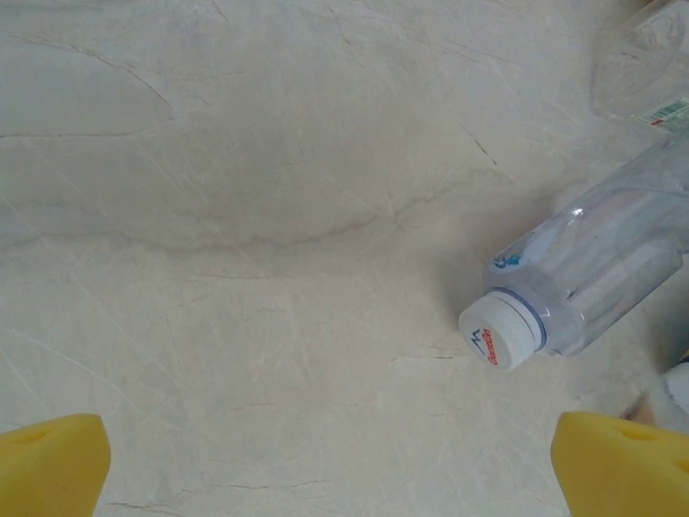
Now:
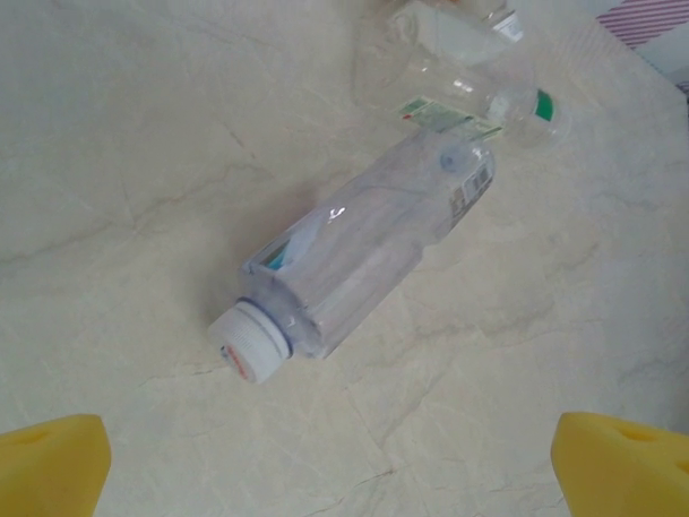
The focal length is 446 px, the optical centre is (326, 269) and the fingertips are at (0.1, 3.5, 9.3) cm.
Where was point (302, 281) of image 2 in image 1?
[560, 274]
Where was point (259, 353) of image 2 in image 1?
[516, 338]
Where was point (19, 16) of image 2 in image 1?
[321, 52]
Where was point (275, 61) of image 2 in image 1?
[516, 76]
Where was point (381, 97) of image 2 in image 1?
[627, 104]
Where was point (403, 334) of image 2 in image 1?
[642, 352]
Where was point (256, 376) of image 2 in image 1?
[511, 360]
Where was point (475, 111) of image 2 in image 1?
out of view
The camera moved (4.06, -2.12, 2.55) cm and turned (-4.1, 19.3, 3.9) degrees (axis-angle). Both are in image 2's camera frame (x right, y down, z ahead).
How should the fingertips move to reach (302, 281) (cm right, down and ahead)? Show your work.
Match in image 1: (560, 274)
Lens distortion: small
Corrected for the turn = (560, 274) rotated by (4.1, -19.3, -3.9) degrees = (391, 233)
Parallax in x = 391 − 302 = 89 px
Pixels from centre = 391 − 326 = 65 px
Depth = (focal length × move right − pixels from centre × move ahead) / parallax = (446 × 4.06 − 65 × 2.55) / 89 = (1810.76 − 165.75) / 89 = 1645.01 / 89 = 18.5 cm
Right of the camera = (x − centre x) × depth / focal length = (302 − 326) × 18.5 / 446 = -1.0 cm
Down from the camera = (y − centre y) × depth / focal length = (281 − 269) × 18.5 / 446 = 0.5 cm
Offset = (right, down, depth) − fingertips = (-1.0, 0.5, 18.5) − (0.1, 3.5, 9.3) = (-1.1, -3.0, 9.2) cm
Between the fingers? no
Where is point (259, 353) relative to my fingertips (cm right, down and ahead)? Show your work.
Match in image 1: (516, 338)
Lens distortion: small
Corrected for the turn = (516, 338) rotated by (4.1, -19.3, -3.9) degrees = (357, 294)
Parallax in x = 357 − 259 = 98 px
Pixels from centre = 357 − 326 = 31 px
Depth = (focal length × move right − pixels from centre × move ahead) / parallax = (446 × 4.06 − 31 × 2.55) / 98 = (1810.76 − 79.05) / 98 = 1731.71 / 98 = 17.7 cm
Right of the camera = (x − centre x) × depth / focal length = (259 − 326) × 17.7 / 446 = -2.7 cm
Down from the camera = (y − centre y) × depth / focal length = (353 − 269) × 17.7 / 446 = 3.3 cm
Offset = (right, down, depth) − fingertips = (-2.7, 3.3, 17.7) − (0.1, 3.5, 9.3) = (-2.8, -0.2, 8.4) cm
Between the fingers? no
